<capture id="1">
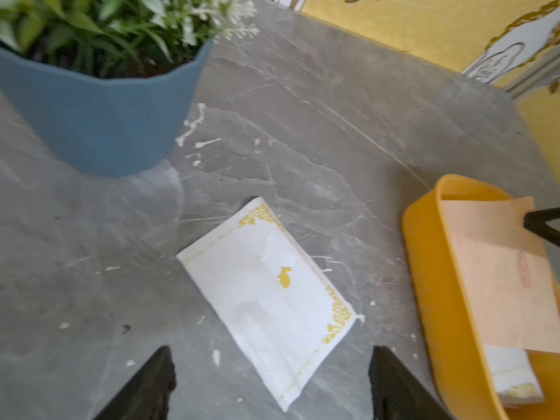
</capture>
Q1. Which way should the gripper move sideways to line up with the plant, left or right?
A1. Left

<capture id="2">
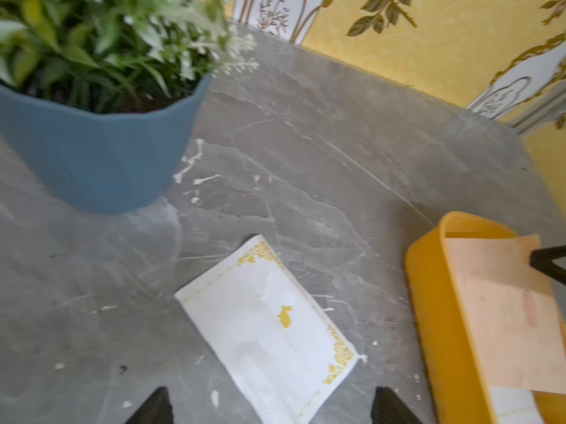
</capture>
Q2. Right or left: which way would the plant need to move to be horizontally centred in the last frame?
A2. Right

